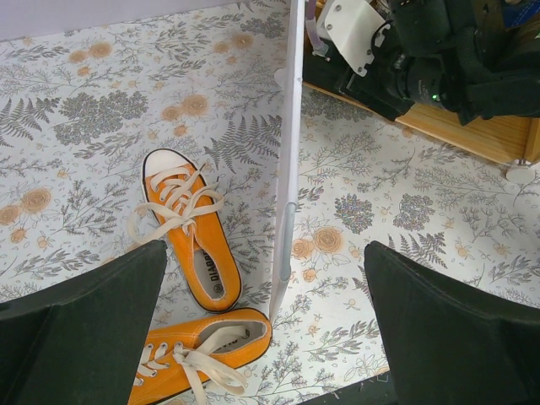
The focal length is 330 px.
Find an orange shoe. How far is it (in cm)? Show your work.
Pixel: (184, 204)
Endpoints: (141, 179), (240, 278)
Size in the image = √((240 − 141)² + (278 − 179)²) = 140 px
Actual size ≈ 19.1 cm
Distance = focal length × actual size / size in the image = 330 × 19.1 / 140 = 45.0 cm
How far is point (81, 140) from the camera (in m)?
0.516
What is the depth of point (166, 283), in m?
0.432
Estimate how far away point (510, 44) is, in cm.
25.9
